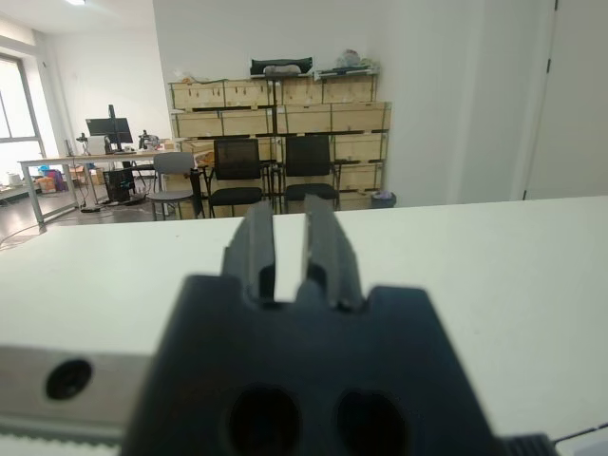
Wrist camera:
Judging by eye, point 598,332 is 0.26 metres from the camera.
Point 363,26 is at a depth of 2.70 metres.
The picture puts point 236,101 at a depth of 2.65 metres.
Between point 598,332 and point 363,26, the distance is 3.23 metres.
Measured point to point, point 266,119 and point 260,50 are 0.70 metres apart.
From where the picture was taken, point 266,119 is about 2.69 metres away.
